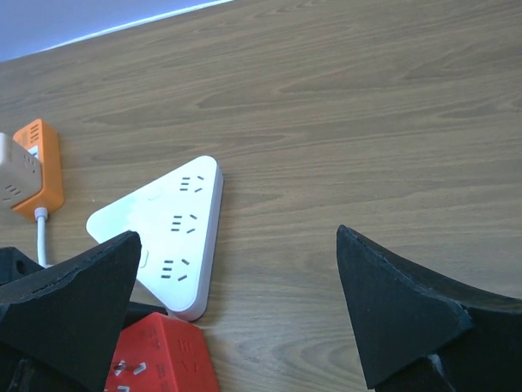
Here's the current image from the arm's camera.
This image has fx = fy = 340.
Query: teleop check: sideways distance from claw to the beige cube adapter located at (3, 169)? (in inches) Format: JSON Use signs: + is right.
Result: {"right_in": -9.9}
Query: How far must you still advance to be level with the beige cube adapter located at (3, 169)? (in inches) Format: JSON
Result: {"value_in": 6.5}
